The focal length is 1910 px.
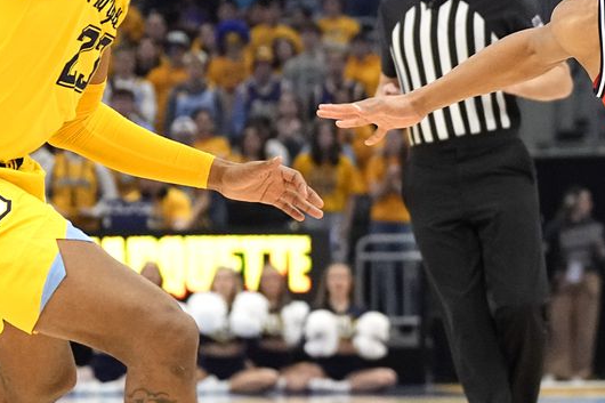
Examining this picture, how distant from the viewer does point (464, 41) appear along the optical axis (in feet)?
24.0

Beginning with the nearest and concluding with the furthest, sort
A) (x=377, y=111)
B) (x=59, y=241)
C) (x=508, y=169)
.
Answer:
(x=59, y=241), (x=377, y=111), (x=508, y=169)

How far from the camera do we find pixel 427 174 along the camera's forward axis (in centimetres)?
736

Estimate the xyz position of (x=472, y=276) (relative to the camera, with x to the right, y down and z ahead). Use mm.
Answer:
(656, 292, 7348)

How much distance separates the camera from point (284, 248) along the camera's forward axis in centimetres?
1495

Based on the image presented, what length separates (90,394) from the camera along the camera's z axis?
48.3 feet

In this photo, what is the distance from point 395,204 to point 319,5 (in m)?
4.47

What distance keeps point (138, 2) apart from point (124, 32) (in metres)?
2.18

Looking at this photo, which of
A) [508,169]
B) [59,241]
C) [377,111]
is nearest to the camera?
[59,241]

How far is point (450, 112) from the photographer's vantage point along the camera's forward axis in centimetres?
728

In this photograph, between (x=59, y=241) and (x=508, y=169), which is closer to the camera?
(x=59, y=241)

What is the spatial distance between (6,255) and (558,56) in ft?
5.79

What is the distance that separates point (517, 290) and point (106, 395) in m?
7.78

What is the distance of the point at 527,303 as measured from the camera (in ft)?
23.9

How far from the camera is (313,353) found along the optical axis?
14892mm

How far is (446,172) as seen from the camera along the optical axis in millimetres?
7309

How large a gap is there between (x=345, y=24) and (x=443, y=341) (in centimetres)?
355

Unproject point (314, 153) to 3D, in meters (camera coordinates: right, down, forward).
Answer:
(0.10, -0.40, 15.76)

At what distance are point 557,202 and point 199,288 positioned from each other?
12.3 feet

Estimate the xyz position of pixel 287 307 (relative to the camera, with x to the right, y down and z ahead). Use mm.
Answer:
(-119, 829, 14905)

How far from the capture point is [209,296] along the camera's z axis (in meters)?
14.6

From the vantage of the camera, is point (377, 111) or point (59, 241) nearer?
point (59, 241)
